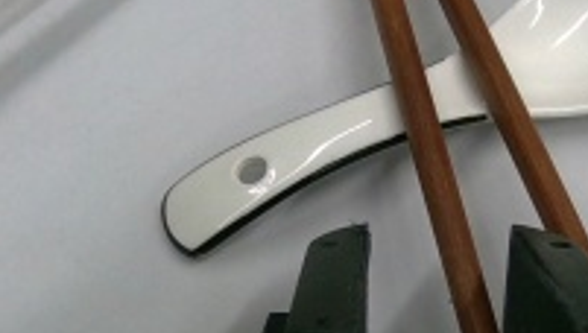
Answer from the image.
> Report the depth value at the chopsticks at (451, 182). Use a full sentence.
Relative to the camera, the chopsticks at (451, 182) sits at a depth of 4.1 in.
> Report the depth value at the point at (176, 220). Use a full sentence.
Relative to the camera, the point at (176, 220) sits at a depth of 5.2 in.
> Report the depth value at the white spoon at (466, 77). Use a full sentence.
Relative to the camera, the white spoon at (466, 77) sits at a depth of 5.0 in.
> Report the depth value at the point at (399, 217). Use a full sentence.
Relative to the camera, the point at (399, 217) sits at a depth of 5.2 in.
